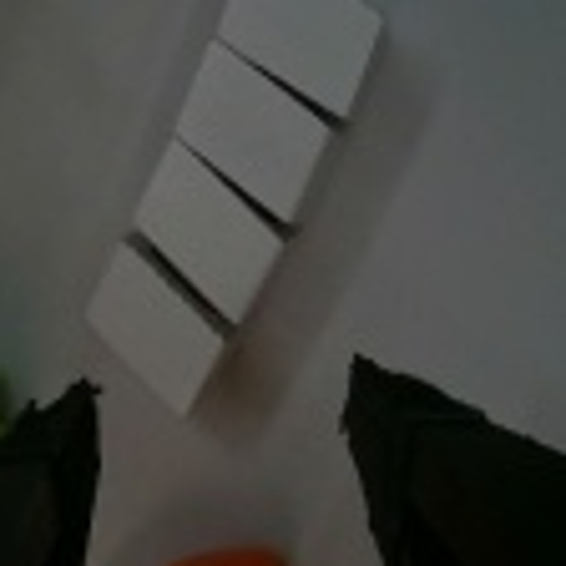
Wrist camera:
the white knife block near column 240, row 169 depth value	20.5 cm
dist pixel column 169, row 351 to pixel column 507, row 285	9.7 cm
